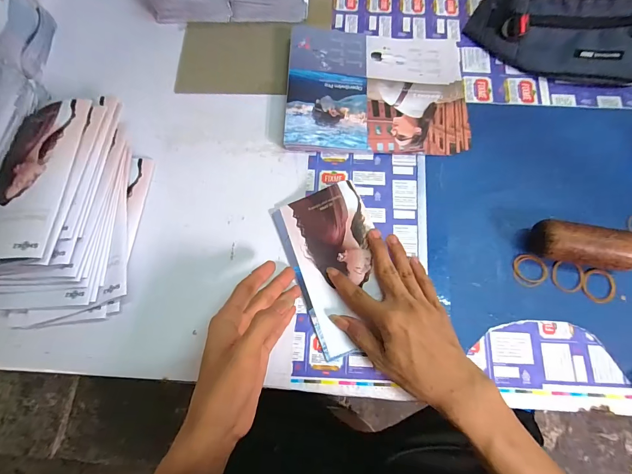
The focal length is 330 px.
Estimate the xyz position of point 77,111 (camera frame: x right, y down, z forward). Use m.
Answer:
(-0.243, -0.128, 0.344)

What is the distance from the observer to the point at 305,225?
37.7 centimetres

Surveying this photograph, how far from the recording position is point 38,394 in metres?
1.12

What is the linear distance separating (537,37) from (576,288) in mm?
325

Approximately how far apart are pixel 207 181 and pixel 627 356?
1.638 feet

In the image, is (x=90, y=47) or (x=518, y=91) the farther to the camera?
(x=90, y=47)

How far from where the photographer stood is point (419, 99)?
0.42 m

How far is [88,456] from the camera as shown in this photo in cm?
105.3

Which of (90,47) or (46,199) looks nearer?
(46,199)

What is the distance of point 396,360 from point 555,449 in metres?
1.06

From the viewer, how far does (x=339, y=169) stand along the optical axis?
1.322ft

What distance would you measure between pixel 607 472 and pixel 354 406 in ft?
2.50

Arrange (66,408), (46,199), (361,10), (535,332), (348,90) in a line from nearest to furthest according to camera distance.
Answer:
1. (46,199)
2. (535,332)
3. (348,90)
4. (361,10)
5. (66,408)

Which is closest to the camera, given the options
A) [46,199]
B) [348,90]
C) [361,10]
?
[46,199]

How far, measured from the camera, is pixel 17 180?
1.041 ft

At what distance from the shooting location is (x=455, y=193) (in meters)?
0.39

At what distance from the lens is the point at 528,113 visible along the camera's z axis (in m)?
0.42

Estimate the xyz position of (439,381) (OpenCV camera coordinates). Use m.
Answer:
(0.107, 0.124, 0.279)

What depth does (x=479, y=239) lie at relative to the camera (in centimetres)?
37.3

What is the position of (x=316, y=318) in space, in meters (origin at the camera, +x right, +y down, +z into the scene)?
(0.001, 0.088, 0.351)

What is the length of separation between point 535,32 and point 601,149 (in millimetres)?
172

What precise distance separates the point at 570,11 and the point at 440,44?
0.16 metres

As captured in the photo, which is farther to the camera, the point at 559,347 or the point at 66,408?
the point at 66,408
